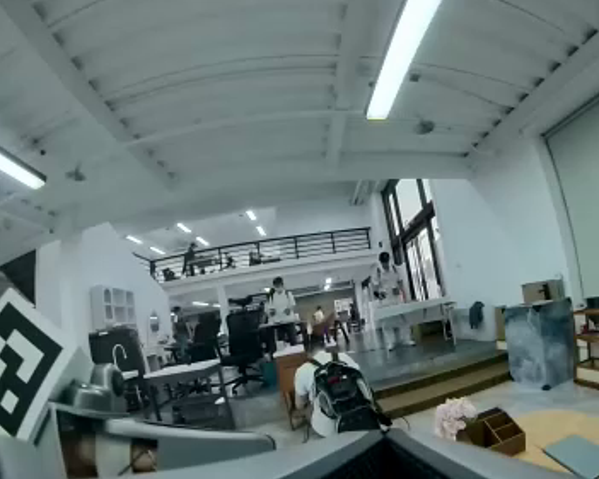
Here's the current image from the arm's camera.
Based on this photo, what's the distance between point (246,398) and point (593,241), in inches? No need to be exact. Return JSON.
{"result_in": 152}
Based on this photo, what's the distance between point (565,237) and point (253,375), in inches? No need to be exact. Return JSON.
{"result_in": 150}
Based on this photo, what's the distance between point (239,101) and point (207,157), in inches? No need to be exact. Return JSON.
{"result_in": 34}
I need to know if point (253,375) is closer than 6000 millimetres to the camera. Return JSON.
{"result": true}
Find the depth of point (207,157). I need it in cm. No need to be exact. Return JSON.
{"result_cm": 282}
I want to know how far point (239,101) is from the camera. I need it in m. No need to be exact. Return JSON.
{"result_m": 2.13}
